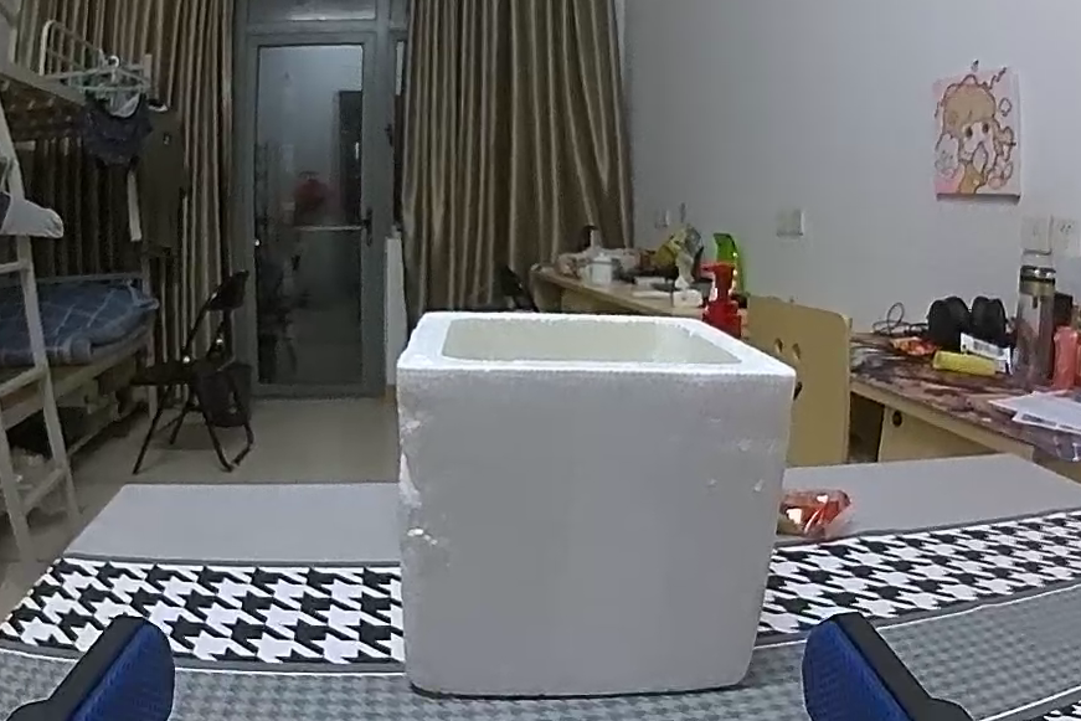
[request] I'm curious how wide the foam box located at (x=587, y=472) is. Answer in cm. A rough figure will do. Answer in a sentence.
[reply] The real-world width of the foam box located at (x=587, y=472) is close to 16 cm.
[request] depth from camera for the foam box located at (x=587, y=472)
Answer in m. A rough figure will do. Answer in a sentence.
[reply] In camera coordinates, the foam box located at (x=587, y=472) has a depth of 0.31 m.
